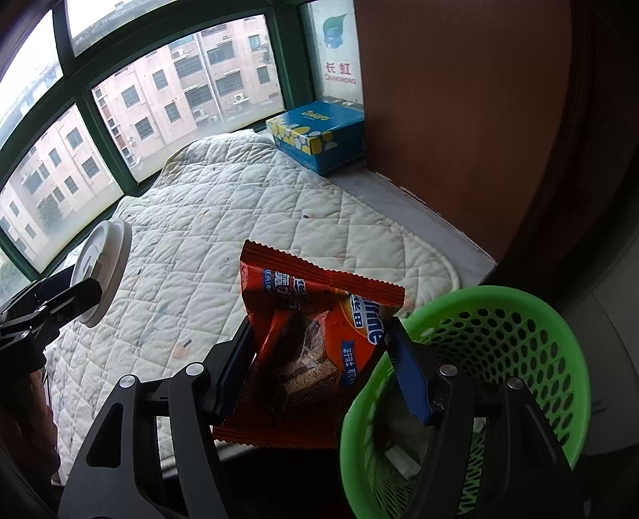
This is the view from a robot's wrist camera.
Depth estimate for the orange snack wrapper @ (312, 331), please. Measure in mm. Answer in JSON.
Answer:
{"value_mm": 101}
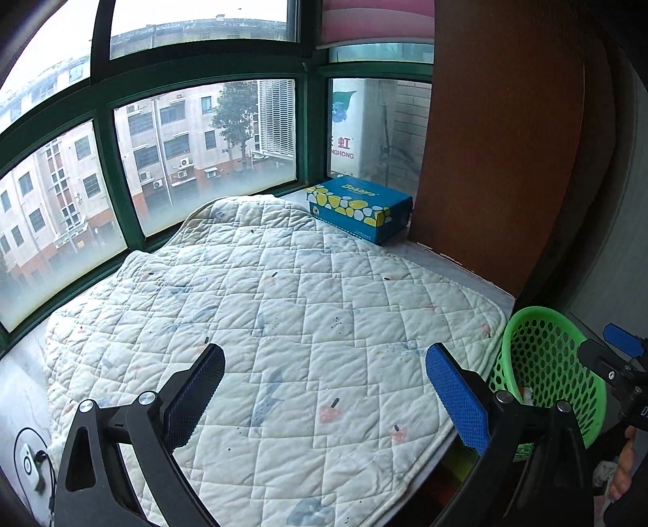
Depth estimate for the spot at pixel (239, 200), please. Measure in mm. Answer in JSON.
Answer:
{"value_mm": 650}
